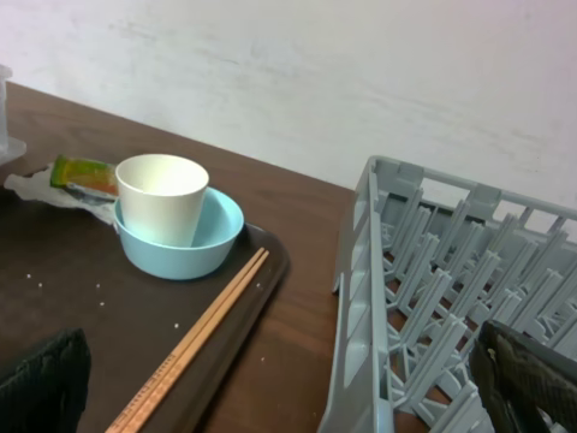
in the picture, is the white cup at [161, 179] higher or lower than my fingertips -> In the picture, the white cup at [161, 179] appears higher than the fingertips.
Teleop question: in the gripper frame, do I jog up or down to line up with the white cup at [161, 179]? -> In the gripper frame, the vertical direction toward the white cup at [161, 179] is down.
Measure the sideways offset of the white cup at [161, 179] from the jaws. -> Seen from the wrist camera, the white cup at [161, 179] is offset from the fingertips by 4.0 in to the left.
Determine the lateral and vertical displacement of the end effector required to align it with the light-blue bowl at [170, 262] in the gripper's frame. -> Aligning the claw with the light-blue bowl at [170, 262] in gripper coordinates takes 3.5 in to the left and 4.0 in down.
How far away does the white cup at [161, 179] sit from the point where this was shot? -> In camera coordinates, the white cup at [161, 179] has a depth of 13.7 in.
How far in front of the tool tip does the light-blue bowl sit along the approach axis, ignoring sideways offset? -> Counting only the direction the gripper points, the light-blue bowl is ahead of the jaw tips by 8.3 in.
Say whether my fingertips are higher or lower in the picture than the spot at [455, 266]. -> In the picture, the fingertips appear lower than the spot at [455, 266].
